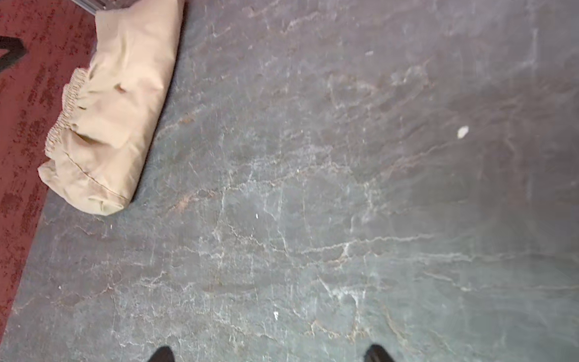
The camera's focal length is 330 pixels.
What's the distance to the spot at pixel [477, 233] from the camera position? (Unit: mm) Format: JSON
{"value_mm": 207}
How far does the camera sit from the spot at pixel [405, 306]? (Unit: mm) Format: JSON
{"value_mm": 218}
What depth does the camera see the spot at pixel [79, 210] at? (Unit: mm) Format: JSON
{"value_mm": 495}
Given 100 millimeters, is the spot at pixel [211, 204] nearer the camera than that? Format: JSON
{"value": false}
The spot at pixel [568, 158] or the spot at pixel [105, 166], which one's closer? Format: JSON
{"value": "spot at pixel [568, 158]"}
